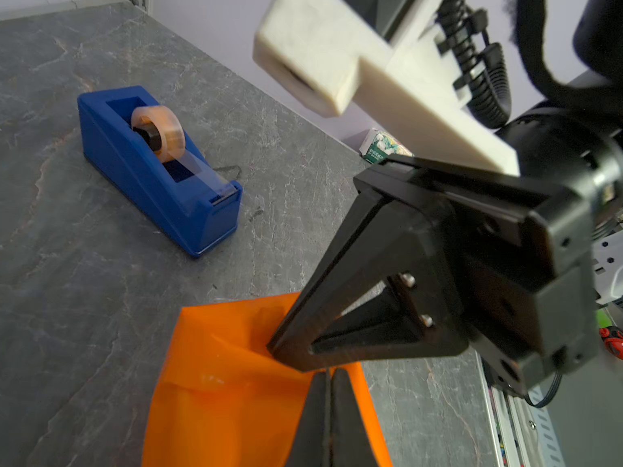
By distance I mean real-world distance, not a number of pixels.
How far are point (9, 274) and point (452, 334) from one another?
292 mm

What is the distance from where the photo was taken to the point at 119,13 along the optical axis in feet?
1.450

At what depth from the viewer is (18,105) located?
0.283 m

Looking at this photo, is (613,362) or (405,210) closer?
(405,210)

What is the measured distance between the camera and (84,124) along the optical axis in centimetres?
25.3

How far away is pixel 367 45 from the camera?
7.2 cm

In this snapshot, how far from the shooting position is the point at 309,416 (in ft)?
0.234

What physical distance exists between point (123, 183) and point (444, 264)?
0.947ft

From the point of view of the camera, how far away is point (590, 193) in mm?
92

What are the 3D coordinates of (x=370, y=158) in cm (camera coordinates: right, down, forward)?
(12.0, -14.1, 54.6)

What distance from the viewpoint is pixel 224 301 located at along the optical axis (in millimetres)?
266

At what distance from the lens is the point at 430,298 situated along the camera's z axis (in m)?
0.100

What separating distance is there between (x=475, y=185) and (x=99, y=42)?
0.506 m

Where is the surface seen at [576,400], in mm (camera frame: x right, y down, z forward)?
(431, 254, 423)

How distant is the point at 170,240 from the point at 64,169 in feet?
0.369

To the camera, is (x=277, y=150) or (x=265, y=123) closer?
(x=277, y=150)

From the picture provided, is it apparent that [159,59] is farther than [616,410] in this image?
No

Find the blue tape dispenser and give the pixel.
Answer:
(158, 169)
